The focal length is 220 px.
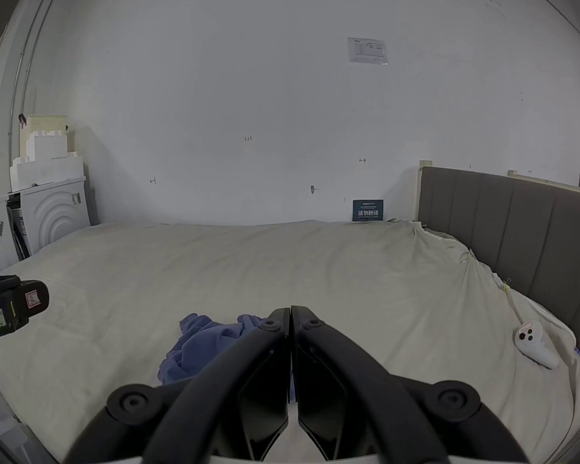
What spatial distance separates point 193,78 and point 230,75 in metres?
0.23

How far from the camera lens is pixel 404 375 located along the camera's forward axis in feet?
0.99

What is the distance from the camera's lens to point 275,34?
0.91 metres

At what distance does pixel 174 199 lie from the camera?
124.9cm

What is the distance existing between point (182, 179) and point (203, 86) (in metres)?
0.56

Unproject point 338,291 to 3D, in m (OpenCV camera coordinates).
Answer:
(0.124, 0.156, 0.562)

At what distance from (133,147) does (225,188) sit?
0.72 metres

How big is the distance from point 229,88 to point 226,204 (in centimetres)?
65.8

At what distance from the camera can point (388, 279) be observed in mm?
581

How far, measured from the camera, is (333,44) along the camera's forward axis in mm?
916

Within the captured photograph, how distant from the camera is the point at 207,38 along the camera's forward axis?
927 millimetres

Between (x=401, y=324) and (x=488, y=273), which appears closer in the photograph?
(x=401, y=324)

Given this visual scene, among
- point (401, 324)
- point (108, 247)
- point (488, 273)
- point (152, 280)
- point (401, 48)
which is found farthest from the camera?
point (401, 48)

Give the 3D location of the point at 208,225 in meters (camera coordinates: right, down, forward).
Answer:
(-0.485, -0.035, 1.281)

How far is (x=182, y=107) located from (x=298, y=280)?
3.802 feet

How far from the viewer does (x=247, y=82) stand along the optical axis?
101.7 centimetres

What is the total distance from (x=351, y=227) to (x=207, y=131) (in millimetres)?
930

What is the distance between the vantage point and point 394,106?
3.299 ft

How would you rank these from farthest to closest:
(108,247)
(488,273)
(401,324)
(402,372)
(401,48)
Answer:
(401,48), (108,247), (488,273), (401,324), (402,372)

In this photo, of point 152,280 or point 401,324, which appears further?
point 152,280

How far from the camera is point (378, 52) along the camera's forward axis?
2.981 ft

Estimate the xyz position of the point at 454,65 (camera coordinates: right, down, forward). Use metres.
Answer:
(1.017, -0.998, 0.865)

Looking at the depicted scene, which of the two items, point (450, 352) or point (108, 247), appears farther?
point (108, 247)
